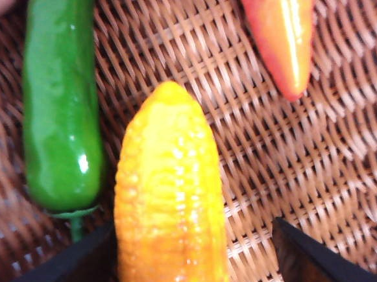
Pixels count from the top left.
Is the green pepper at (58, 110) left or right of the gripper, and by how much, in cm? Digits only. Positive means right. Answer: -5.3
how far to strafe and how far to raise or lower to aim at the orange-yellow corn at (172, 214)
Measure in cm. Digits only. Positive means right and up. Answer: (-0.9, 2.0)
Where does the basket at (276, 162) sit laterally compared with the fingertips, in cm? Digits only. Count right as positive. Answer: 3.8
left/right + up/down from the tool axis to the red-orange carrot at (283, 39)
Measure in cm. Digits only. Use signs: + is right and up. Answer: (3.6, 7.3)
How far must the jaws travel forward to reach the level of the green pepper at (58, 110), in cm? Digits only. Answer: 0.7
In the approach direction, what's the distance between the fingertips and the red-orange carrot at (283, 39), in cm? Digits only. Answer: 2.9
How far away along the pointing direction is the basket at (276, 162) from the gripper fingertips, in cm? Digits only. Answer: 3.1
